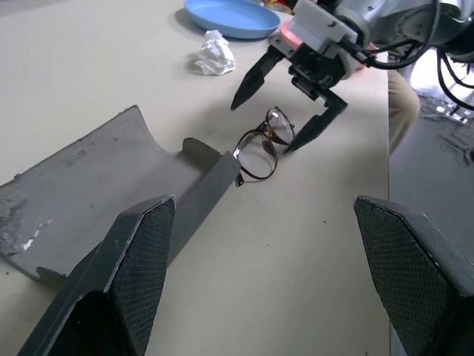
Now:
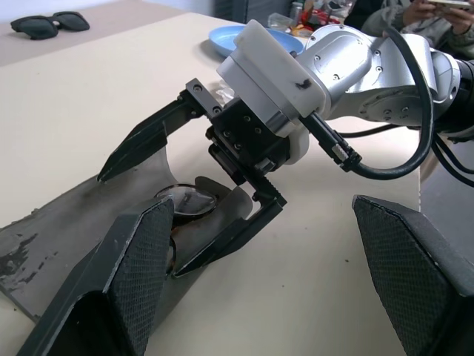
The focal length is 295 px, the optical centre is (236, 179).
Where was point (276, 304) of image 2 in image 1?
[266, 258]
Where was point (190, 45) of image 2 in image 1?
[166, 14]
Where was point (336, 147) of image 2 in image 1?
moved
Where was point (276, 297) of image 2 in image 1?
[265, 252]
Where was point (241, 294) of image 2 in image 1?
[234, 251]
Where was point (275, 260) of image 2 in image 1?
[262, 221]
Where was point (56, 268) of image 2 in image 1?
[53, 234]
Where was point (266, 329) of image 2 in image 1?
[258, 280]
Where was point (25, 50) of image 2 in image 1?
out of view
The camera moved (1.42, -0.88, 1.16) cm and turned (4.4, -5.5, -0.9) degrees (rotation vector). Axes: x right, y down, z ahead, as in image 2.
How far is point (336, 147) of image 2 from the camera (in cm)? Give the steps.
In image 1: it moved, so can't triangulate
Estimated depth: about 14.6 cm
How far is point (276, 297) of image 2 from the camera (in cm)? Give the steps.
In image 1: (265, 252)
Lens distortion: small
With the camera's turn undone = (265, 252) rotated by (-4.4, 5.5, 0.9) degrees = (294, 279)
Shift in x = 294 - 276 = 18 px
Pixels from centre = 294 - 236 = 58 px
Depth = (focal length * move right - pixels from centre * move ahead) / shift = (295 * 1.42 - 58 * 1.16) / 18 = (418.9 - 67.28) / 18 = 351.62 / 18 = 19.5 cm
